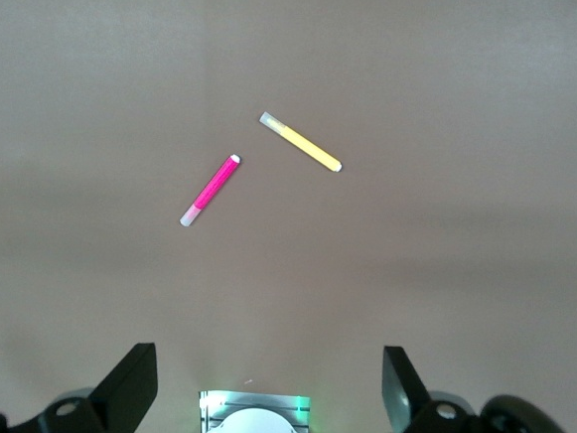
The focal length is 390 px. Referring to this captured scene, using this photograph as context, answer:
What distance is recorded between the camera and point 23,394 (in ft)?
2.332

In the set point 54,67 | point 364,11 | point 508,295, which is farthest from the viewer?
point 508,295

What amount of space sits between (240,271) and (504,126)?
442 millimetres

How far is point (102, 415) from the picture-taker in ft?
0.366

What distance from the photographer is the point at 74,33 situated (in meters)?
0.524

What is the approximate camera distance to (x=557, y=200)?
1.797 feet

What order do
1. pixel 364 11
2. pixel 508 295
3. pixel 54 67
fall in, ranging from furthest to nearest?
1. pixel 508 295
2. pixel 54 67
3. pixel 364 11

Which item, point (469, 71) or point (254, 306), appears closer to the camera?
point (469, 71)

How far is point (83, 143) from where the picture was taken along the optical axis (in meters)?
0.568

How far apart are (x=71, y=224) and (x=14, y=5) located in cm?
31.0

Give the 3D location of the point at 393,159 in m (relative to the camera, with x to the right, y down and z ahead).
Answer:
(0.151, -0.082, 0.546)

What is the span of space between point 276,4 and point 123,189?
34.3 centimetres

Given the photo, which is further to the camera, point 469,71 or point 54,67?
point 54,67

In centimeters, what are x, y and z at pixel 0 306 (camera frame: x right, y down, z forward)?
(-48.8, 15.2, 65.8)

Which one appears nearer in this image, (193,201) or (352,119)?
(352,119)

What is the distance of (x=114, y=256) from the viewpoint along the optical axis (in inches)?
24.37

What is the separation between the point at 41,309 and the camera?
656mm

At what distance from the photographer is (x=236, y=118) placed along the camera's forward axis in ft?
1.785

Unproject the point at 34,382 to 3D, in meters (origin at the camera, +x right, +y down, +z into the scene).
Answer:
(-0.459, 0.300, 0.701)

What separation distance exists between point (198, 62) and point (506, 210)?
491 mm

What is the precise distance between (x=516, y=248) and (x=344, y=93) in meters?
0.351

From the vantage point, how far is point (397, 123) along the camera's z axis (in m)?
0.532

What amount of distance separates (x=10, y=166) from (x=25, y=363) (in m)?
0.357
